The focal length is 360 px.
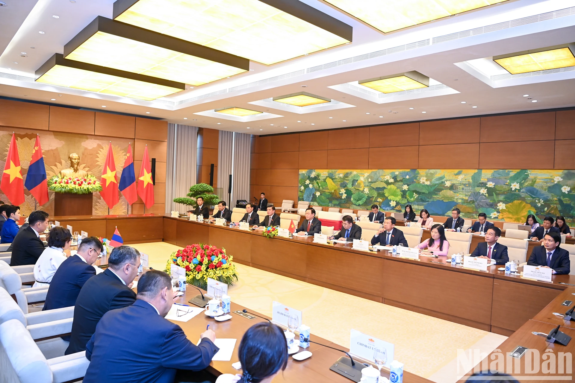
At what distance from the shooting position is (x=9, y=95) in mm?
8422

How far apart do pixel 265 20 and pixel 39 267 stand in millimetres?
3495

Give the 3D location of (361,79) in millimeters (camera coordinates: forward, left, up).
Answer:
(6504, -1339, 2012)

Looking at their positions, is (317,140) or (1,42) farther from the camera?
(317,140)

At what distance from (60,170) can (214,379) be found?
9474mm

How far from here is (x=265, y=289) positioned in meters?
5.57

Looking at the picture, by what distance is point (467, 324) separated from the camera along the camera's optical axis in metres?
4.30

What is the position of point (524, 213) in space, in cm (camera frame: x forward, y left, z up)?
(862, -566, -53)

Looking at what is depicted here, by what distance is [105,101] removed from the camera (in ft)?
29.2

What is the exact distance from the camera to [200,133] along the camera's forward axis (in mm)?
13289

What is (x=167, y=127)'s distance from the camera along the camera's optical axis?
12.1 metres

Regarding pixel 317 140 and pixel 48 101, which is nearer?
pixel 48 101

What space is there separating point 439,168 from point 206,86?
6479mm

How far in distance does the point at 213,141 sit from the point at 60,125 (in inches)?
207

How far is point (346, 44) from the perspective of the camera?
4.86 metres

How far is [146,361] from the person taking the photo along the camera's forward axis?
1723mm

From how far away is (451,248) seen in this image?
5.72 m

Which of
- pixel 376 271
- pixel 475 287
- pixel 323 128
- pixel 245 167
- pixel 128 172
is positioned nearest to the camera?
pixel 475 287

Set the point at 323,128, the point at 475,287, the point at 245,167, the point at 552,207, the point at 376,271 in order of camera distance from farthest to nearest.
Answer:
the point at 245,167 → the point at 323,128 → the point at 552,207 → the point at 376,271 → the point at 475,287

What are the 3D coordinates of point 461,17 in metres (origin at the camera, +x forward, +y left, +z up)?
(4.57, -2.20, 2.20)

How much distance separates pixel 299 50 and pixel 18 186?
7.42m

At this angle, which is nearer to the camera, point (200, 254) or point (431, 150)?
point (200, 254)

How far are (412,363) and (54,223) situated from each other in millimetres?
6483
